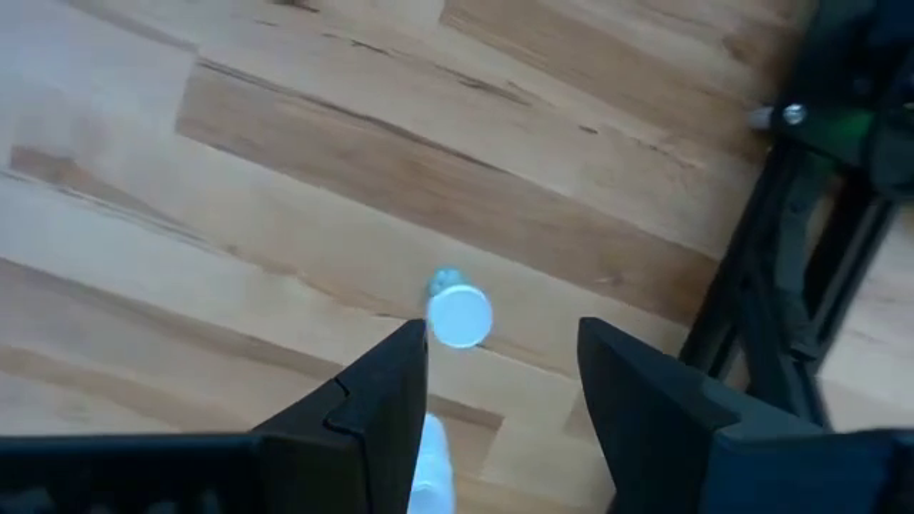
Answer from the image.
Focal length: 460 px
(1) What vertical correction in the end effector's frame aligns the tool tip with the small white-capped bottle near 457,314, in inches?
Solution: down by 1.4 inches
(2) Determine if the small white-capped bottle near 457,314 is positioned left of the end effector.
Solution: yes
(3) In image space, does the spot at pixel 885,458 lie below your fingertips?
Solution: yes
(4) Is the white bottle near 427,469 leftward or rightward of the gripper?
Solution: left
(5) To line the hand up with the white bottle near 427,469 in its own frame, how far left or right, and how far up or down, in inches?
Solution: left by 1.1 inches / down by 4.4 inches
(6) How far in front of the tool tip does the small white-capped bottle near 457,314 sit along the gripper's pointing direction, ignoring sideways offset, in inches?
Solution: roughly 3.1 inches
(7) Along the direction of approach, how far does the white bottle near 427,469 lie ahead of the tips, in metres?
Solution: roughly 0.070 metres
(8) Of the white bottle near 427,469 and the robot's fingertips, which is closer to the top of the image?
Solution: the robot's fingertips
